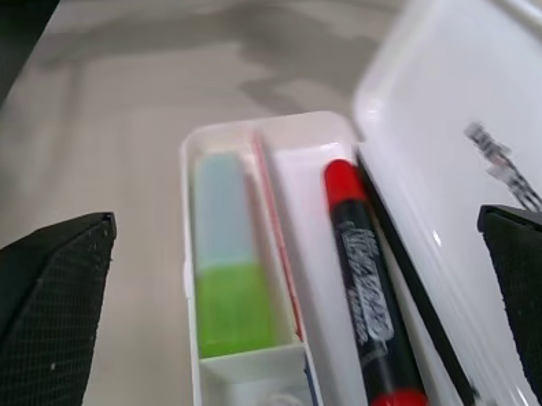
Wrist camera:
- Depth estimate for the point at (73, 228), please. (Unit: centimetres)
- 8.5 cm.
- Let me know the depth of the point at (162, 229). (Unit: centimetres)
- 22.5 cm.
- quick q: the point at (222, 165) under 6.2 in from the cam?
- No.
